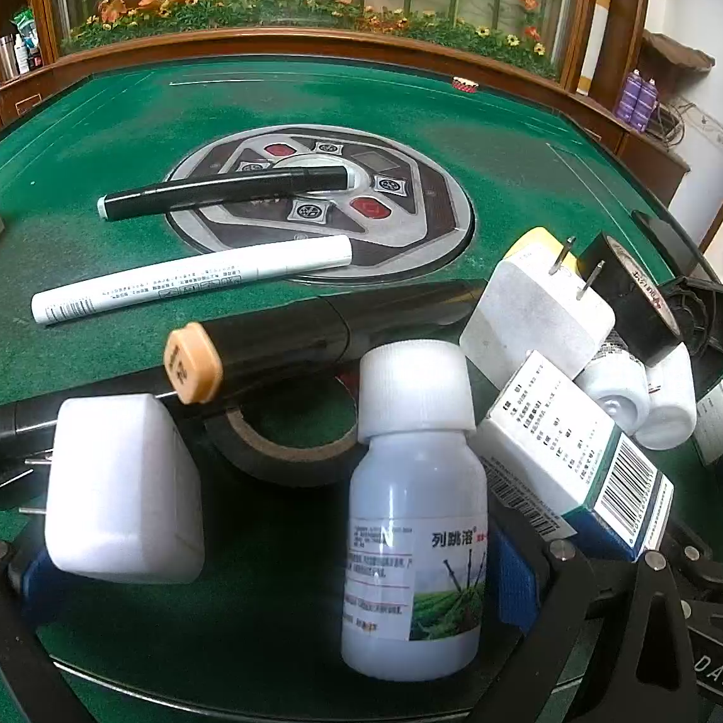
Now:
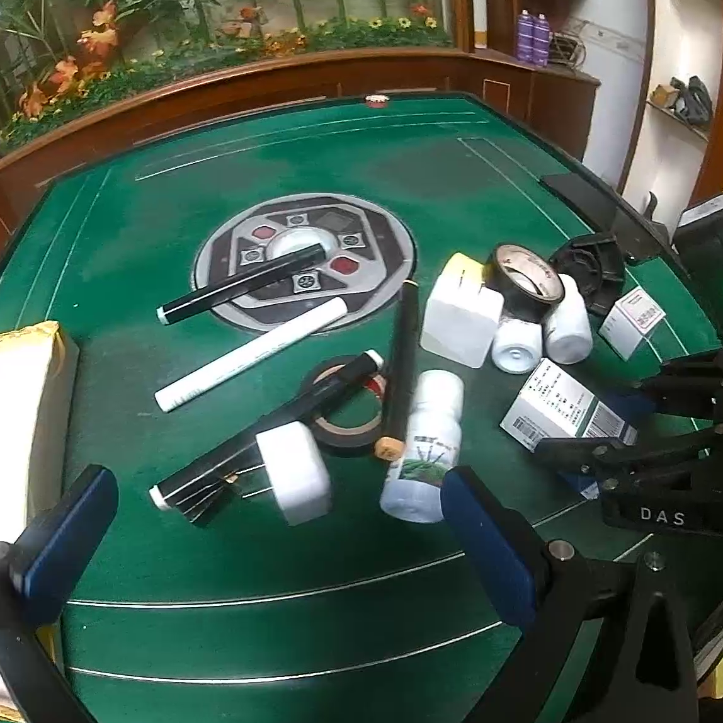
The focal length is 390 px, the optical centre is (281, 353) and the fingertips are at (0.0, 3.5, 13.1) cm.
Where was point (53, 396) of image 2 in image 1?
out of view
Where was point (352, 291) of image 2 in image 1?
[370, 239]
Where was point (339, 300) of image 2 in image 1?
[345, 243]
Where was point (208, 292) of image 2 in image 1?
[167, 187]
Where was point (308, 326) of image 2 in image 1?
[285, 262]
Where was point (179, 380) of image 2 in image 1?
[68, 285]
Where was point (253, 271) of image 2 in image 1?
[240, 175]
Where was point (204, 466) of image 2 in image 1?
[5, 421]
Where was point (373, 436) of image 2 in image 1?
[319, 473]
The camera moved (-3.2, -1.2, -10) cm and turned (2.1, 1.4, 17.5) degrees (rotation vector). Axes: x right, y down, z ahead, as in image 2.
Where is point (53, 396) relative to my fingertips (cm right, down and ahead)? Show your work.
In image 1: out of view, so can't triangulate
Depth ~ 23.8 cm
Right of the camera ~ -15.9 cm
Down from the camera ~ 3.0 cm
From the fingertips = (right, down, depth) - fingertips = (-15.9, 3.0, 23.8) - (0.0, 3.5, 13.1) = (-15.9, -0.5, 10.7) cm
Would closing now pinch that exact spot? no
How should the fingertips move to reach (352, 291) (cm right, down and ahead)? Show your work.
In image 1: (370, 239)
Lens distortion: small
With the camera's turn undone = (370, 239) rotated by (-2.1, -1.4, -17.5) degrees = (324, 235)
Shift in y = 235 - 291 = -56 px
Pixels from centre = 235 - 353 = -118 px
Depth = (focal length * move down - pixels from centre * move ahead) / shift = (390 * (-1.2) - (-118) * (-10)) / (-56) = (-468 - 1180) / (-56) = -1648 / (-56) = 29.4 cm
Right of the camera ~ 5.5 cm
Down from the camera ~ -4.8 cm
From the fingertips = (right, down, depth) - fingertips = (5.5, -4.8, 29.4) - (0.0, 3.5, 13.1) = (5.5, -8.3, 16.3) cm
Would closing now pinch that exact spot? no
